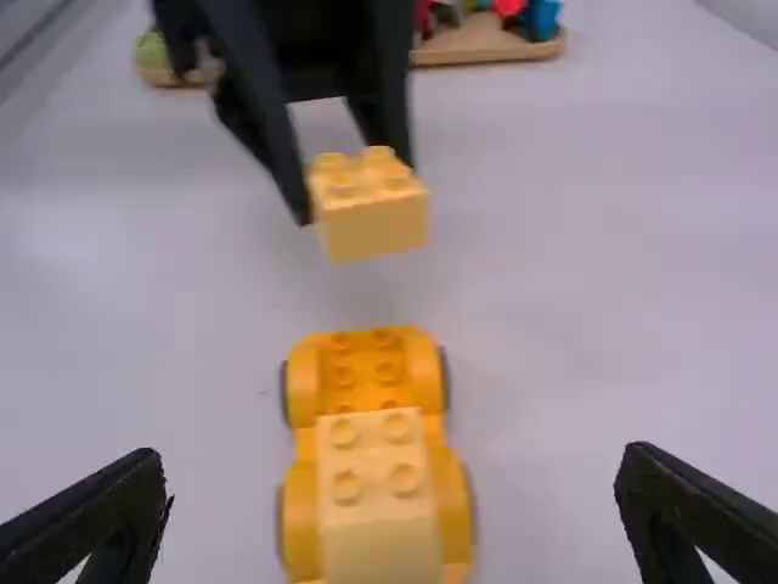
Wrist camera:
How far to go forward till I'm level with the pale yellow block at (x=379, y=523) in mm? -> 18 mm from the fingertips.
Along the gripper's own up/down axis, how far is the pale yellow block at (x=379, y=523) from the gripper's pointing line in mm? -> The pale yellow block at (x=379, y=523) is 37 mm down.
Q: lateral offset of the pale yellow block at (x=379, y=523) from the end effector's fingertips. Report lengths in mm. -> Maybe 4 mm to the left.
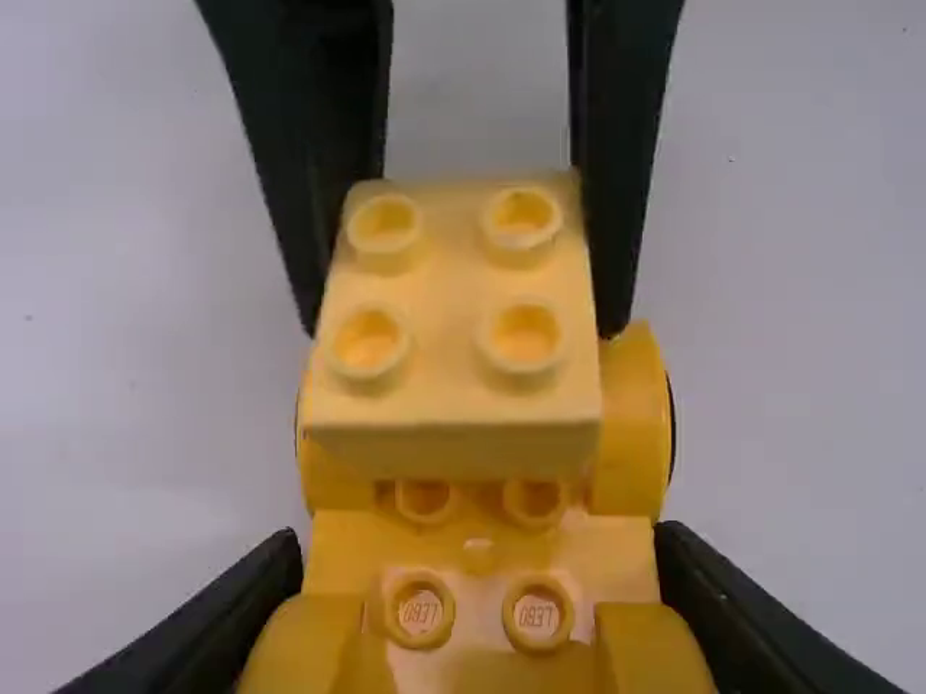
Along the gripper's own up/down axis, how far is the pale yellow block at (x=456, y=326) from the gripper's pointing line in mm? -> The pale yellow block at (x=456, y=326) is 47 mm up.
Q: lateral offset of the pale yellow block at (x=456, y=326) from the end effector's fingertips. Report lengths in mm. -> Maybe 3 mm to the left.
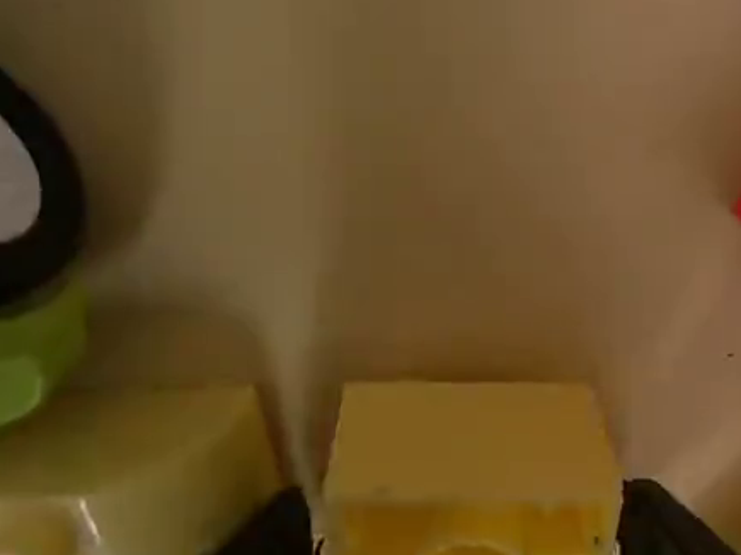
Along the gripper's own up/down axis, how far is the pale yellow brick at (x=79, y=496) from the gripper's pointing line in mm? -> The pale yellow brick at (x=79, y=496) is 23 mm up.
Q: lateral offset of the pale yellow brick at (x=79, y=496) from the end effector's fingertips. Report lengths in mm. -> Maybe 40 mm to the left.
